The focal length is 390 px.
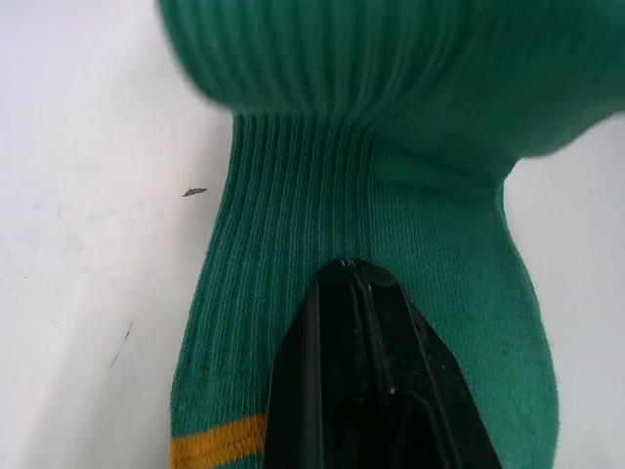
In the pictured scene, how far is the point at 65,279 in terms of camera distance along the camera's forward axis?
110mm

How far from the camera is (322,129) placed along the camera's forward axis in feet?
0.34

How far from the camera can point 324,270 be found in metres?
0.08

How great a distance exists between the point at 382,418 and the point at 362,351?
0.034ft

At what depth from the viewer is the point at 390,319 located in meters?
0.07

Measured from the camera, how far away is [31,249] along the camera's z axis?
11.3 cm

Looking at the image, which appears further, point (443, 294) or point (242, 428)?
point (443, 294)

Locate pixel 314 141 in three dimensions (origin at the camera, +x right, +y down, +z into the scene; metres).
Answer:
(0.001, -0.025, 0.104)

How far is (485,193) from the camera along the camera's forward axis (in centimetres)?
12.2

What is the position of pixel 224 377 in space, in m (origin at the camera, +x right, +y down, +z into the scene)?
(-0.019, 0.031, 0.081)

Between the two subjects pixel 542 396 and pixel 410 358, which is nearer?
pixel 410 358

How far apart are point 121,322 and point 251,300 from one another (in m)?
0.04

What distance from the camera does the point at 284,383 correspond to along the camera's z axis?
6.2cm

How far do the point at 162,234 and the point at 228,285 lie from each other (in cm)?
4.0

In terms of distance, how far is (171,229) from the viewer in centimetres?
12.0

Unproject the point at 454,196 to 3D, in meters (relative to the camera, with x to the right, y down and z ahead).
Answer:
(0.044, -0.012, 0.117)

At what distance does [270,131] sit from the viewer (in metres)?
0.10

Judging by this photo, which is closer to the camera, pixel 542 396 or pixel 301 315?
pixel 301 315

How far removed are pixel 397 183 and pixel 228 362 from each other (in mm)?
66

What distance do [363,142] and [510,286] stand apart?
0.199ft

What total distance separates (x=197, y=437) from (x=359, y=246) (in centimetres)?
5.8
